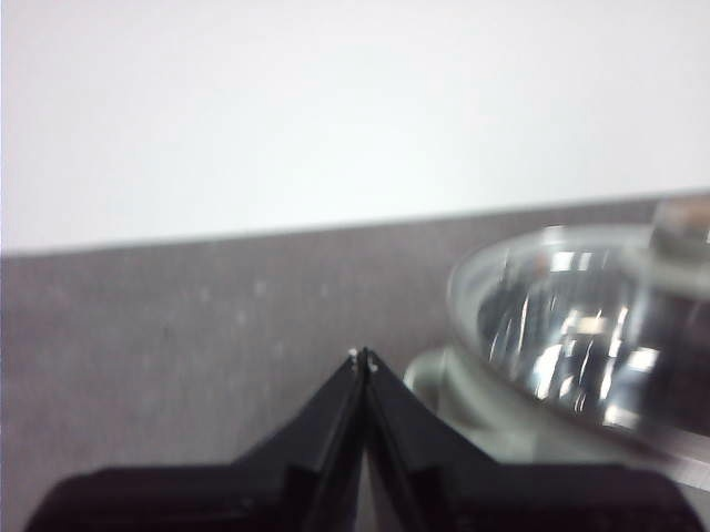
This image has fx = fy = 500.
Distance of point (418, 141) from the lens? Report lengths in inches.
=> Approximately 30.1 in.
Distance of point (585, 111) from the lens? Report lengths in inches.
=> Approximately 31.0 in.
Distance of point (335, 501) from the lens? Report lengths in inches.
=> Approximately 3.5 in.
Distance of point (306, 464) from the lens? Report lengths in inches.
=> Approximately 3.0 in.
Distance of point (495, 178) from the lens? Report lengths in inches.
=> Approximately 32.0 in.
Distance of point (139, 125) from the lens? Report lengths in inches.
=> Approximately 27.1 in.
